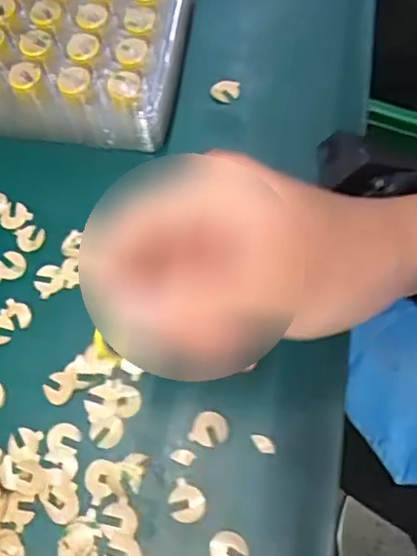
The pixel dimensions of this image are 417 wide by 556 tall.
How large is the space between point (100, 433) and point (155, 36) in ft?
0.765

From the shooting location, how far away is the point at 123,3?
0.368 m

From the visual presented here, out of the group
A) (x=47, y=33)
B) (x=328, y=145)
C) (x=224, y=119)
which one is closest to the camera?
(x=328, y=145)

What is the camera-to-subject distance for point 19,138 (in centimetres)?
37.7

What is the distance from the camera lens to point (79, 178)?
0.371 meters

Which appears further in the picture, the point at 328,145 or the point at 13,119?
the point at 13,119

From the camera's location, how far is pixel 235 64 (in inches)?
15.98

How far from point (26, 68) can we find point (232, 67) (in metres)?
0.137

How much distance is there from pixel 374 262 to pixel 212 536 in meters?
0.162

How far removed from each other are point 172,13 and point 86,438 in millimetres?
257

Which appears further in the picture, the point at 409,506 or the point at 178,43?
the point at 409,506

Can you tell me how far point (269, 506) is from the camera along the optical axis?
322 mm

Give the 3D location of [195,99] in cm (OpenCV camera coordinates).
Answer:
(-0.9, -11.8, 39.2)

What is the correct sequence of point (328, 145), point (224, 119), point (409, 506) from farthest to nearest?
point (409, 506), point (224, 119), point (328, 145)

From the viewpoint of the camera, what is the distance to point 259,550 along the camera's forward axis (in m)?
0.316

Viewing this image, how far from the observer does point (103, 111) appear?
0.353 metres

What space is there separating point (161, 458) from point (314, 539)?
83 mm

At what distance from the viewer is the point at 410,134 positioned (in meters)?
0.572

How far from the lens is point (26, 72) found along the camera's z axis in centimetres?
35.0

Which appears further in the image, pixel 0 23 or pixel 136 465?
pixel 0 23

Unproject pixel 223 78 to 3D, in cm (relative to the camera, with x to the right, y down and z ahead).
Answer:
(1.0, -13.4, 40.1)

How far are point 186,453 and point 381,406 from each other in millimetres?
233

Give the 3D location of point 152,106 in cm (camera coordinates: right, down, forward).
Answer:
(-3.3, -10.2, 35.4)
